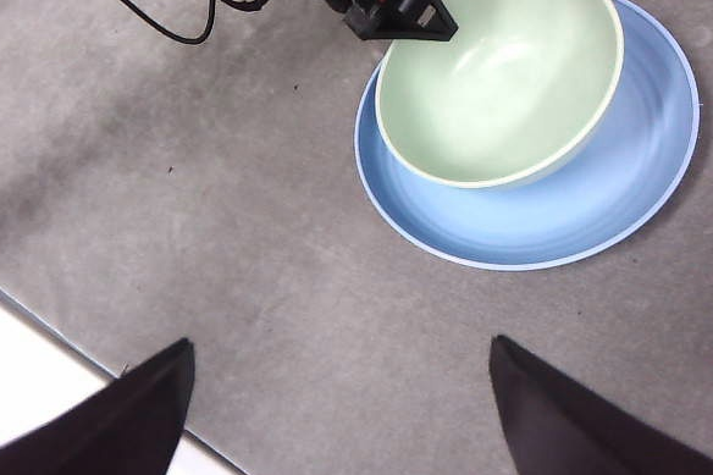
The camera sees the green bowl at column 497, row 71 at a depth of 0.364 m.
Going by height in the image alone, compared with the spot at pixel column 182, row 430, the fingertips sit higher.
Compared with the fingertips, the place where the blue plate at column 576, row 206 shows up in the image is higher.
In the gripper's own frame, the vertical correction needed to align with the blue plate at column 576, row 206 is 0.038 m down.
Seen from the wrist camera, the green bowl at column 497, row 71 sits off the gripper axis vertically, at 0.034 m up.
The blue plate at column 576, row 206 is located 0.251 m from the end effector's fingertips.
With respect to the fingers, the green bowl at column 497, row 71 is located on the right.
